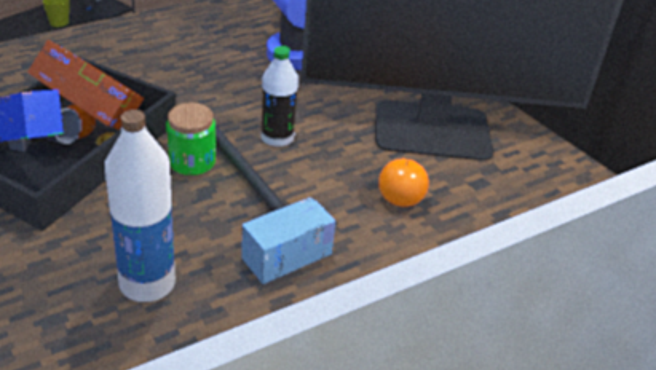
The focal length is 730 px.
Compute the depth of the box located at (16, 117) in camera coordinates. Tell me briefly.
About 1.16m.
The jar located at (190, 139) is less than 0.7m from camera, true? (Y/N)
N.
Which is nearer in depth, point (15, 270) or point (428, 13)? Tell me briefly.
Point (15, 270), by the look of it.
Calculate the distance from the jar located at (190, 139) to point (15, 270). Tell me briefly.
I'd say 0.37m.
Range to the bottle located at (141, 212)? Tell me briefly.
That's 0.98m.
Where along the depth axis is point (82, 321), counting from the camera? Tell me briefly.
Depth: 1.06m.
